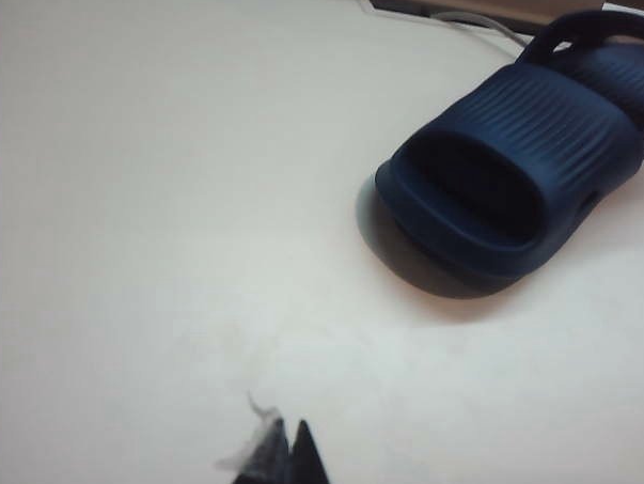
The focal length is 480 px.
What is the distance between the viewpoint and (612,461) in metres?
0.21

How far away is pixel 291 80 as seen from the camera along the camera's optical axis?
37.6cm

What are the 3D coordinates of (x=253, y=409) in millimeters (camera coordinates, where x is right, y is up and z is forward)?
(-26, -65, 189)

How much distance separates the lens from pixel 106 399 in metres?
0.18

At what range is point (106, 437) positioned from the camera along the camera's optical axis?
0.561 feet

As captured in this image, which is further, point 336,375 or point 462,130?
point 462,130

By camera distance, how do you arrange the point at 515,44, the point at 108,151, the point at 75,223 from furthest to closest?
1. the point at 515,44
2. the point at 108,151
3. the point at 75,223

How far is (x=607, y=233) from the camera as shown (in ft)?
1.07

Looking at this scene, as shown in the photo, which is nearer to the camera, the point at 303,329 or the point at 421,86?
the point at 303,329

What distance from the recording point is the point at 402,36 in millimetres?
491

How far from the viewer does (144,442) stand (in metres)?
0.17

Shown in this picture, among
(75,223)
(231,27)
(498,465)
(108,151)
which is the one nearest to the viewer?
(498,465)

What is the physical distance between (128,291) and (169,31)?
25.7cm

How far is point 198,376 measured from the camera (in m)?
0.19

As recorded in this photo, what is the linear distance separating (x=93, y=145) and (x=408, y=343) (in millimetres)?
201

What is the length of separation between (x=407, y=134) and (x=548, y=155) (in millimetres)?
123

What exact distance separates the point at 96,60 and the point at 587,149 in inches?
12.42

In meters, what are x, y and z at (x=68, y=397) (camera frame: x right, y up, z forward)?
(-0.091, -0.056, 0.178)

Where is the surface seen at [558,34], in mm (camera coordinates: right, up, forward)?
(163, 144, 333)

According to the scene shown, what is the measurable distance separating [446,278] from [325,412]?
10.8cm

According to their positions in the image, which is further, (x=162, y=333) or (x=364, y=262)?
(x=364, y=262)

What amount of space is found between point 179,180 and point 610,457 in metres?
0.25

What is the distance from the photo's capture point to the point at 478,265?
0.23m
